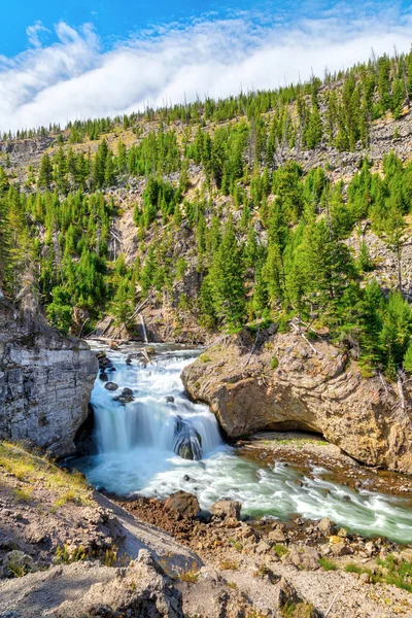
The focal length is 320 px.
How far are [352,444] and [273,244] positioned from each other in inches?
1317

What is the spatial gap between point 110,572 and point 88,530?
11.9 feet

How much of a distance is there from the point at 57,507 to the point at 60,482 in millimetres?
2532

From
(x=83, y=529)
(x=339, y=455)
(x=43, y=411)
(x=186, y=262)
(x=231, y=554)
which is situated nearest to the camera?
(x=83, y=529)

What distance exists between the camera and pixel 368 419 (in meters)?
24.5

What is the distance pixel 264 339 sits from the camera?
103 ft

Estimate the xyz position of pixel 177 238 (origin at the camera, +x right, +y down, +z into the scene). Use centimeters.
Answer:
(-679, -1692, 7631)

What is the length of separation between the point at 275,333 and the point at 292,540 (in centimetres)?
1784

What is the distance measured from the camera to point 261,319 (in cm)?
3503

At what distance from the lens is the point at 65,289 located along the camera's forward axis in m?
63.8

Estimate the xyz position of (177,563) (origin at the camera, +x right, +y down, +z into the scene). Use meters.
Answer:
(-0.98, 8.79, 10.97)

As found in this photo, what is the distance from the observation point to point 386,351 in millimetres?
25953

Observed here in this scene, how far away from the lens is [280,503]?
1962 centimetres

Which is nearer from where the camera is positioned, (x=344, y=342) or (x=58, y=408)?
(x=58, y=408)

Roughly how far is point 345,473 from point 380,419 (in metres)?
4.82

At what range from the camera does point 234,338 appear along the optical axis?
1264 inches

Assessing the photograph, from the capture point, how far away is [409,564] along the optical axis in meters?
14.1

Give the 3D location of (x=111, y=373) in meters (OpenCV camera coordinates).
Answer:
(-10.14, 6.93, 34.25)

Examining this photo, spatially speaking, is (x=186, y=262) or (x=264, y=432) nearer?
(x=264, y=432)

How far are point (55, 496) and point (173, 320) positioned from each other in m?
52.6

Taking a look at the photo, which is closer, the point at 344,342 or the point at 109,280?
the point at 344,342

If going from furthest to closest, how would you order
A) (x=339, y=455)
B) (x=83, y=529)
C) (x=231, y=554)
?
(x=339, y=455)
(x=231, y=554)
(x=83, y=529)

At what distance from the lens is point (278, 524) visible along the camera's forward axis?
17156mm
